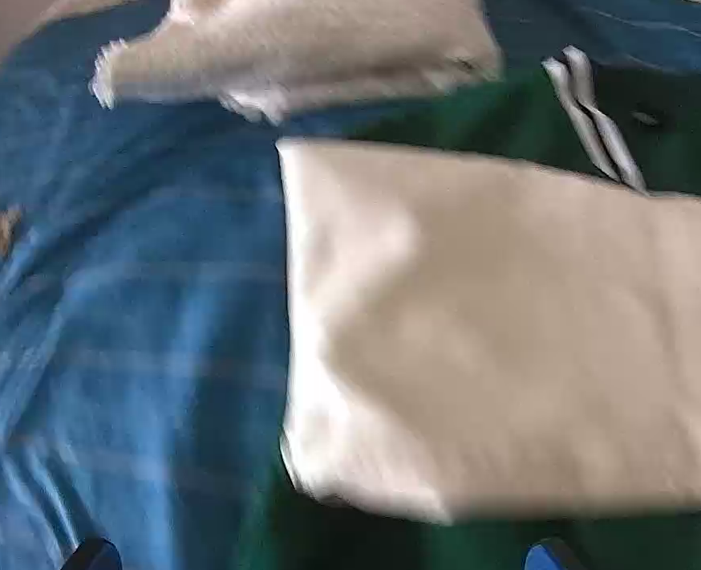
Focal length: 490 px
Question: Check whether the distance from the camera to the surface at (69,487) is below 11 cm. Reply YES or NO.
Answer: NO

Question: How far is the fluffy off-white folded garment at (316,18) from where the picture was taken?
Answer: 33.6 cm or so.

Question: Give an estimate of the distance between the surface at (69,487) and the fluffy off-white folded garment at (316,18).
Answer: That's roughly 37.0 cm.

